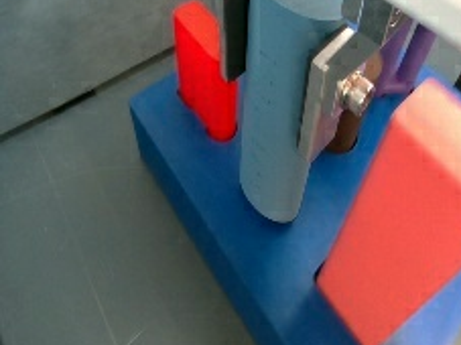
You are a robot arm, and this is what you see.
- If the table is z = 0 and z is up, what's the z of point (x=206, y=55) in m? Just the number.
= 0.098
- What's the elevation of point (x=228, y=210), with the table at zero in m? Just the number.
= 0.049
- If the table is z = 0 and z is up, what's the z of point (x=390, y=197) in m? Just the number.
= 0.127
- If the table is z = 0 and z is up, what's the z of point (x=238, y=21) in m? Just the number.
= 0.135
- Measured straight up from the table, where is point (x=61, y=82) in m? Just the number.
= 0.016
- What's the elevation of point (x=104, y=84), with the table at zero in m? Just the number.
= 0.000
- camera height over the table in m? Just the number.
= 0.219
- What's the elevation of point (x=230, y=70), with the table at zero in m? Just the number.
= 0.119
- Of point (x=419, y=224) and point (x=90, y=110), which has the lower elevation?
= point (x=90, y=110)
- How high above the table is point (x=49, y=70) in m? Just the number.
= 0.024
